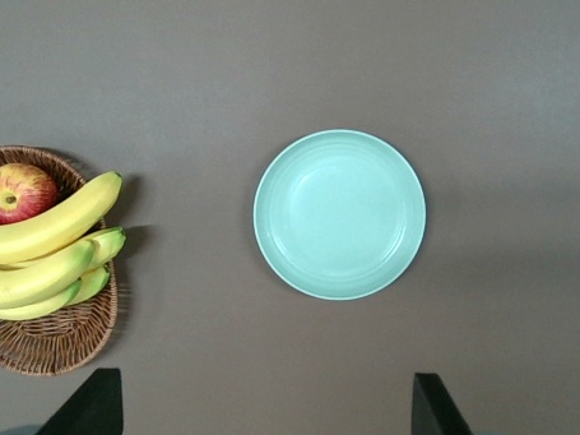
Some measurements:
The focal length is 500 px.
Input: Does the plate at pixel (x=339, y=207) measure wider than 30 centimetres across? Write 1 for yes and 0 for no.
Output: 0
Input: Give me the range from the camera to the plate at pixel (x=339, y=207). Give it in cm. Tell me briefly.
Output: About 58.8 centimetres from the camera.
